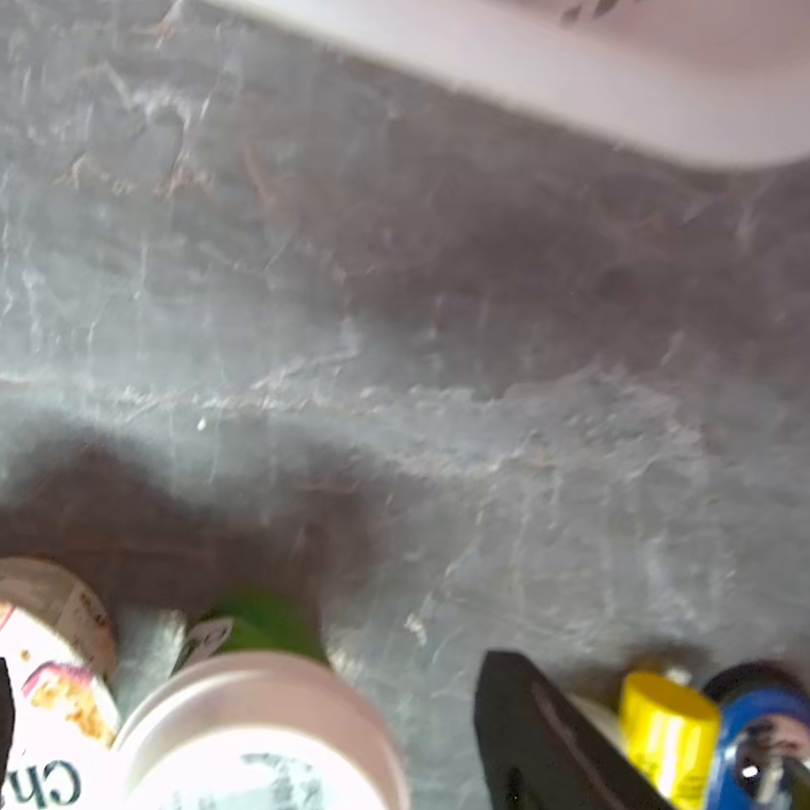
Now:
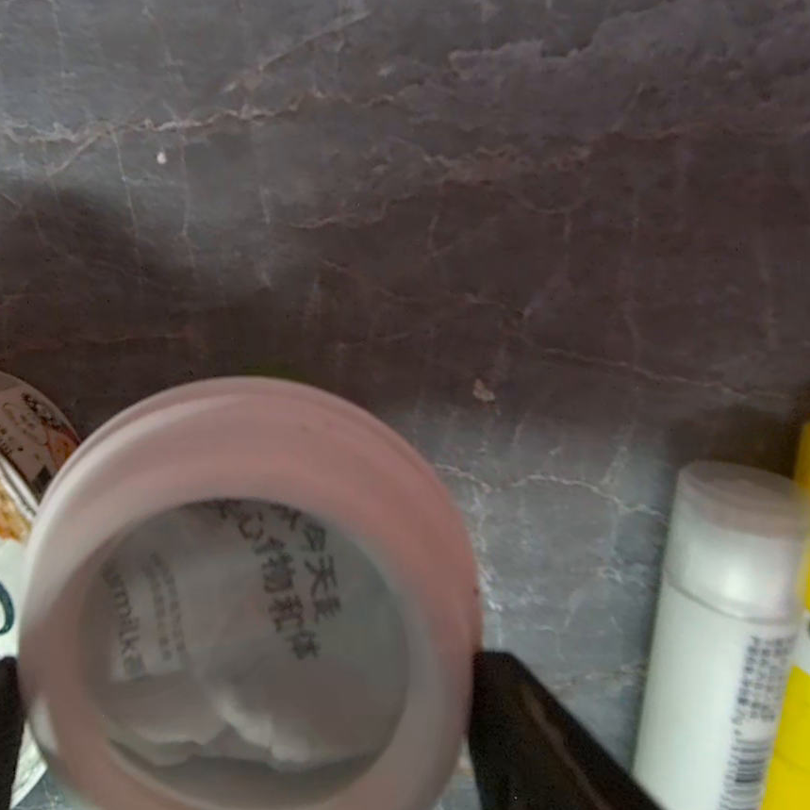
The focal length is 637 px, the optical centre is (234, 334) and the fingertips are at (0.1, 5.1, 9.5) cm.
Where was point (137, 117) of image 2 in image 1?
[187, 394]
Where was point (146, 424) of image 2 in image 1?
[207, 691]
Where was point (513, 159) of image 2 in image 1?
[446, 465]
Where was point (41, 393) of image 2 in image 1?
[90, 591]
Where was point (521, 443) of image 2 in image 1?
[437, 665]
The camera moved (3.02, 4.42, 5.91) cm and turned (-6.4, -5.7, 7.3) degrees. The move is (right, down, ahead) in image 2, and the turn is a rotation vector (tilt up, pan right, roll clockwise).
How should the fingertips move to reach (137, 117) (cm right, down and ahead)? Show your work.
Same point in image 1: (187, 394)
Lens distortion: small, but non-square pixels can throw off triangulation
Depth by eye: about 15.3 cm
Right of the camera: about -2.3 cm
Down from the camera: about -4.9 cm
Offset = (right, down, depth) - fingertips = (-2.3, -4.9, 15.3) - (0.1, 5.1, 9.5) = (-2.4, -10.0, 5.8) cm
Is that point where the fingertips would close? no
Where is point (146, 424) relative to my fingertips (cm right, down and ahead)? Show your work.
Same point in image 1: (207, 691)
Lens distortion: small, but non-square pixels can throw off triangulation
Depth by eye: about 9.0 cm
Right of the camera = (x - centre x) * depth / focal length = (146 - 234) * 9.0 / 637 = -1.2 cm
Down from the camera = (y - centre y) * depth / focal length = (424 - 334) * 9.0 / 637 = 1.3 cm
Offset = (right, down, depth) - fingertips = (-1.2, 1.3, 9.0) - (0.1, 5.1, 9.5) = (-1.3, -3.8, -0.5) cm
Is that point where the fingertips would close? no
